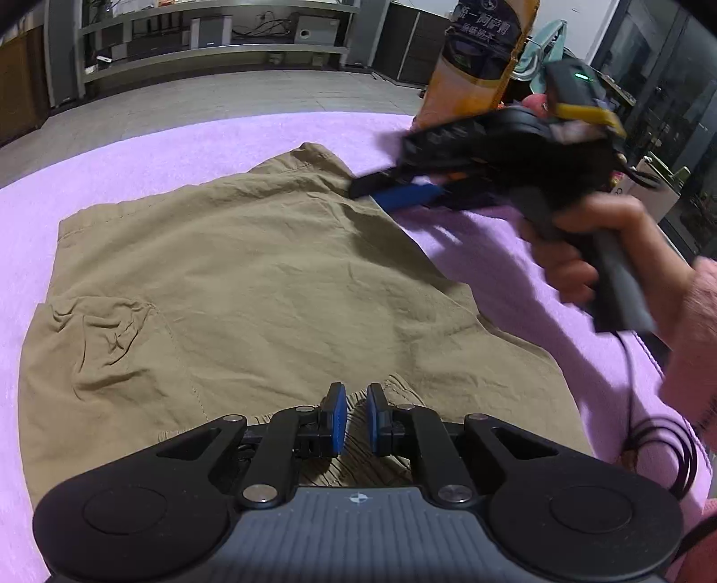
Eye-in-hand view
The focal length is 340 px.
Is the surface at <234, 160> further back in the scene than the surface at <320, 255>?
yes
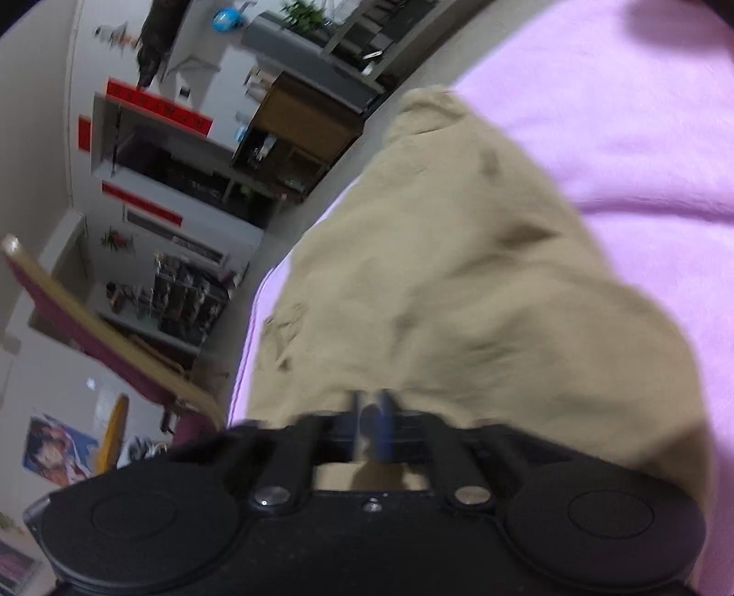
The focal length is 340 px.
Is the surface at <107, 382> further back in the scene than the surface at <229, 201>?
no
